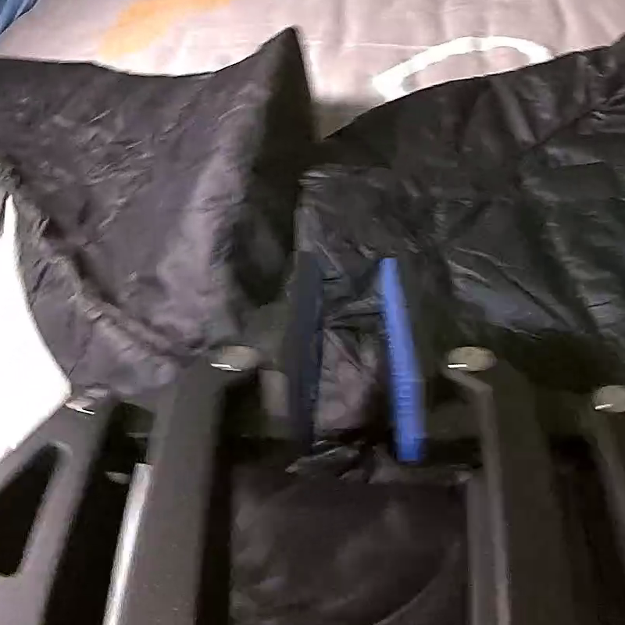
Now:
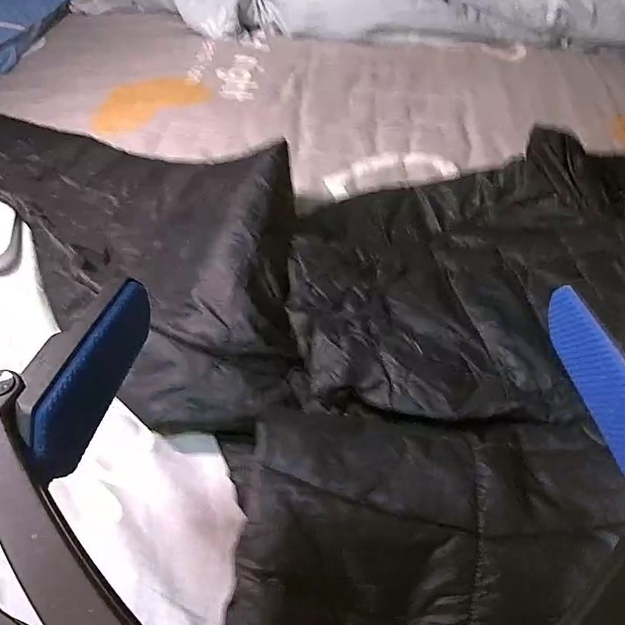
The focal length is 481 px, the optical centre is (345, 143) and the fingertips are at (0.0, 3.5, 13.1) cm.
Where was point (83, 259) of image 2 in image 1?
[48, 223]
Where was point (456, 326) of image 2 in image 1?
[555, 305]
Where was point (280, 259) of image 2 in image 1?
[282, 210]
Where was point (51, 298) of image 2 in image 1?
[24, 273]
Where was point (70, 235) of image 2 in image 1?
[46, 191]
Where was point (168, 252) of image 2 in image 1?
[147, 204]
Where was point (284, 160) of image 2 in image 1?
[297, 58]
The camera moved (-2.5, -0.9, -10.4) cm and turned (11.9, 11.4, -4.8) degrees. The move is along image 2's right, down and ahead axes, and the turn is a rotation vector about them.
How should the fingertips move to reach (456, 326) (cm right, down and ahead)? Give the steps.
In image 1: (555, 305)
Lens distortion: large, but it has little effect on this depth
Corrected for the turn = (555, 305) rotated by (-11.9, -11.4, 4.8) degrees = (445, 426)
Shift in y = 426 - 326 = 100 px
Pixels from centre = 426 - 143 = 283 px
Depth = (focal length * move down - pixels from centre * move ahead) / shift = (481 * (-0.9) - 283 * (-10.4)) / 100 = (-432.9 - (-2943.2)) / 100 = 2510.3 / 100 = 25.1 cm
Right of the camera ~ 6.2 cm
Down from the camera ~ 10.2 cm
Offset = (right, down, depth) - fingertips = (6.2, 10.2, 25.1) - (0.0, 3.5, 13.1) = (6.2, 6.7, 12.0) cm
If I closed now, would that point be between the fingertips? no
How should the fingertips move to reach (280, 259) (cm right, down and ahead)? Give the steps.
In image 1: (282, 210)
Lens distortion: small
Corrected for the turn = (282, 210) rotated by (-11.9, -11.4, 4.8) degrees = (164, 312)
Shift in x = 164 - 280 = -116 px
Pixels from centre = 164 - 345 = -181 px
Depth = (focal length * move right - pixels from centre * move ahead) / shift = (481 * (-2.5) - (-181) * (-10.4)) / (-116) = (-1202.5 - 1882.4) / (-116) = -3084.9 / (-116) = 26.6 cm
Right of the camera ~ -3.7 cm
Down from the camera ~ 6.6 cm
Offset = (right, down, depth) - fingertips = (-3.7, 6.6, 26.6) - (0.0, 3.5, 13.1) = (-3.7, 3.1, 13.5) cm
If I closed now, would that point be between the fingertips? no
